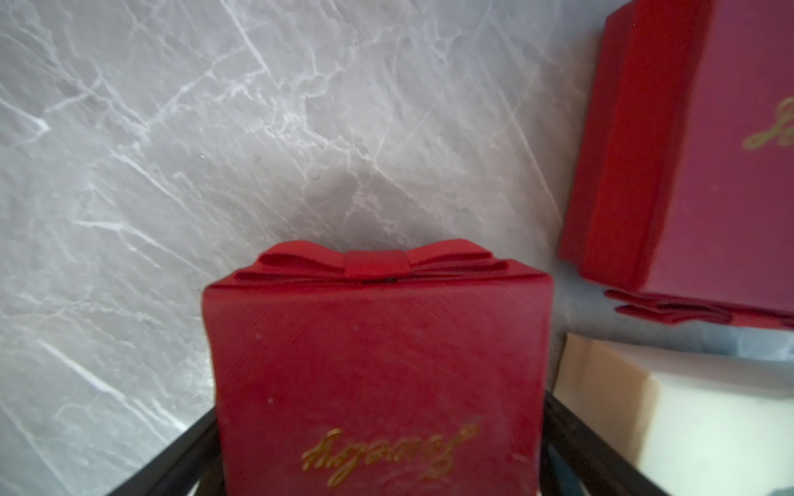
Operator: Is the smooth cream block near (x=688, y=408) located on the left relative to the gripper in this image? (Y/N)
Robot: N
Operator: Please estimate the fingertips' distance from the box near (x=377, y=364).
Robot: 3.7 centimetres
